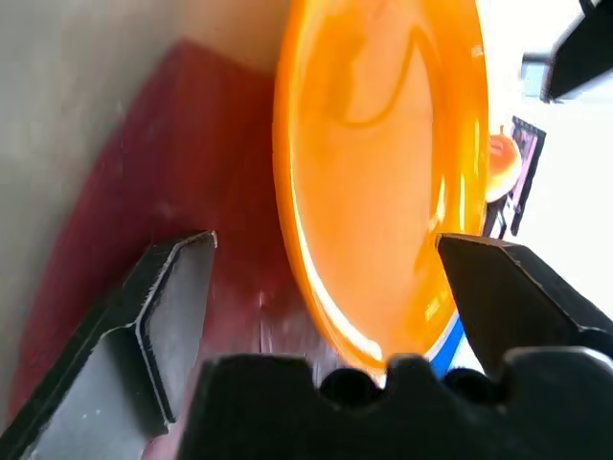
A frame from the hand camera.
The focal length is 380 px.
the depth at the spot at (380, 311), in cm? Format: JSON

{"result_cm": 17.3}

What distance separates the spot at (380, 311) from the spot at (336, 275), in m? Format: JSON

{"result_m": 0.043}

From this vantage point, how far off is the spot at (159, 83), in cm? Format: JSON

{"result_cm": 8.8}

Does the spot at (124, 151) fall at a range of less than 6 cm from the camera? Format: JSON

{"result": false}

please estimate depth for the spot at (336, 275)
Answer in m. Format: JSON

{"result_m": 0.143}

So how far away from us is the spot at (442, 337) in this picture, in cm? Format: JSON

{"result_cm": 19.3}

